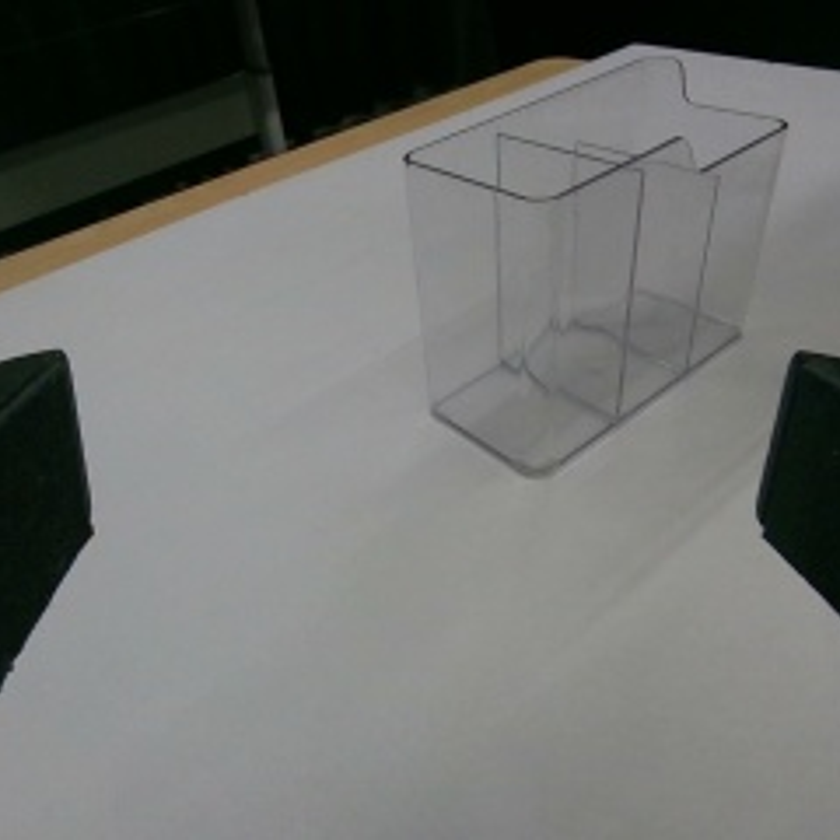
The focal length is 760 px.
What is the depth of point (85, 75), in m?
1.984
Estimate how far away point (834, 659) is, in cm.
19.9
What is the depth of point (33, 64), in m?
1.893
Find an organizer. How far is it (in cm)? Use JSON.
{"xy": [589, 201], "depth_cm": 21.0}
